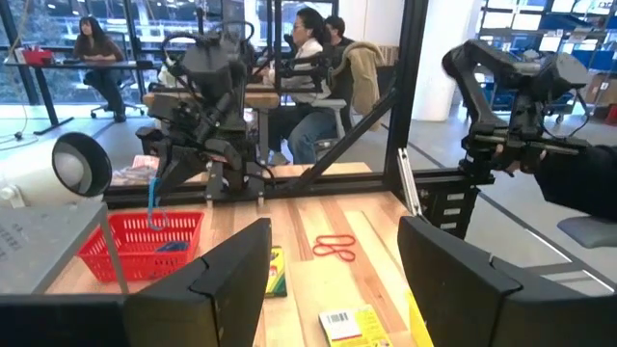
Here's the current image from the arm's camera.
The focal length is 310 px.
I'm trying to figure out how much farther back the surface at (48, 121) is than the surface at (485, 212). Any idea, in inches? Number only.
47.3
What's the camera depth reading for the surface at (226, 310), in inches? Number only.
2.5
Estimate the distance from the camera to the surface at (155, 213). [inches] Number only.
20.7
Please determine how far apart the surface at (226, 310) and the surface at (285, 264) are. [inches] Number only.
17.7
